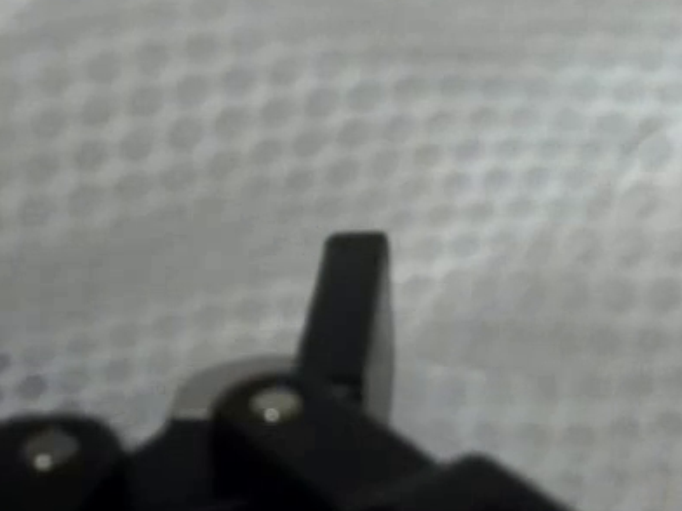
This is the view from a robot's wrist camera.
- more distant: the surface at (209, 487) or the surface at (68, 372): the surface at (68, 372)
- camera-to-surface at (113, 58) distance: 17 centimetres
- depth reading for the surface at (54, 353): 20 centimetres
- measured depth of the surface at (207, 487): 12 centimetres
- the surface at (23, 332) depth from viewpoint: 19 centimetres
